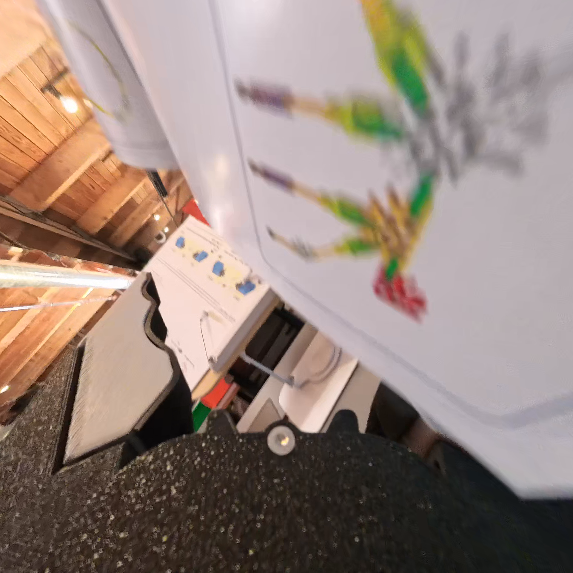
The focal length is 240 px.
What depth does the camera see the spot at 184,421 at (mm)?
72
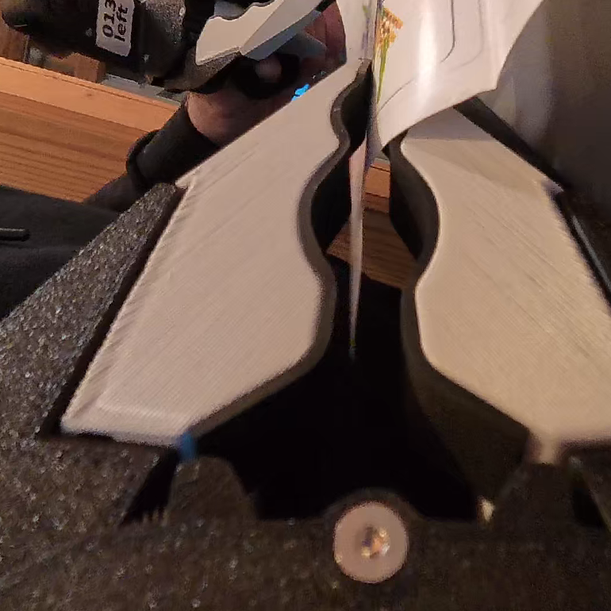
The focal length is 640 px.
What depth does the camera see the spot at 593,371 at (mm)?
71
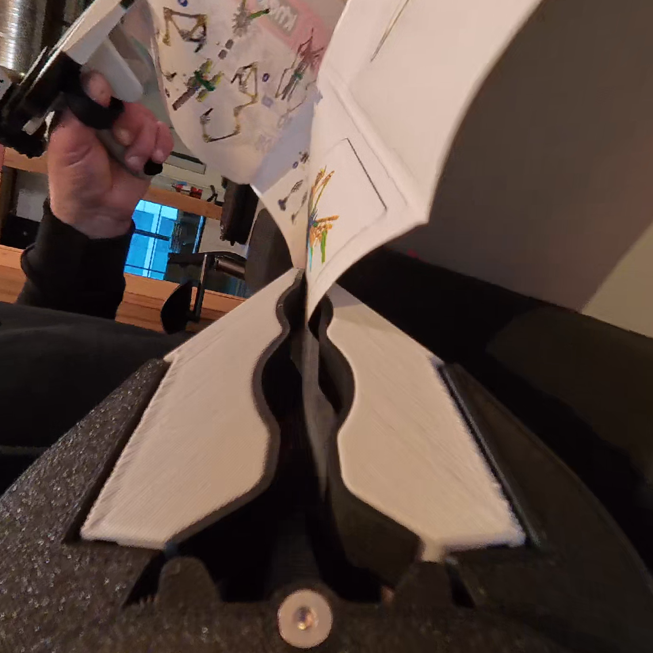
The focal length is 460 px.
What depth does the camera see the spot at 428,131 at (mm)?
110
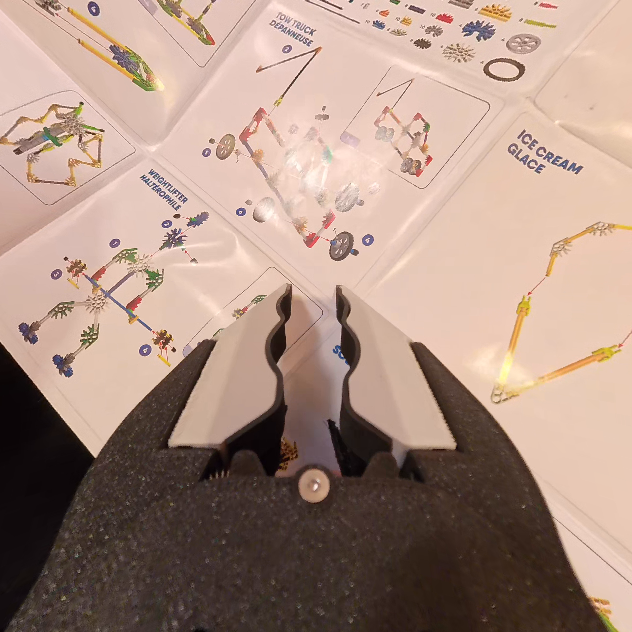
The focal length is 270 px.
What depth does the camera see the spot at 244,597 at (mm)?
39
